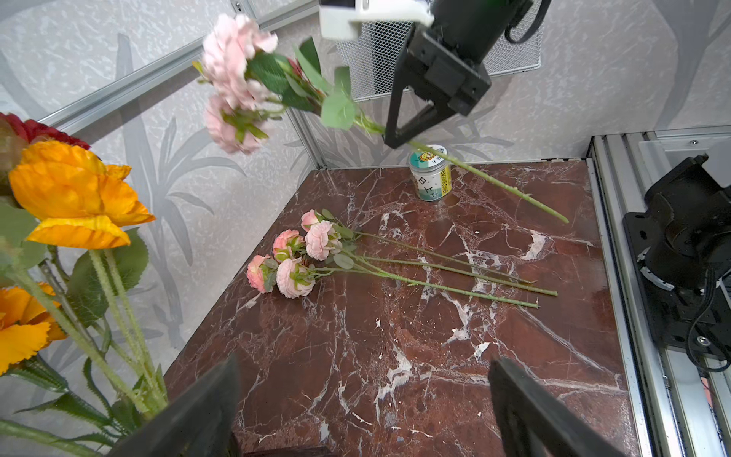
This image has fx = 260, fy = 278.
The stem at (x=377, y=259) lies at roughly 51.1 cm from the camera.
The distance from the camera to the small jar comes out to 52.7 cm.
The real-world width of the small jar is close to 8.1 cm.
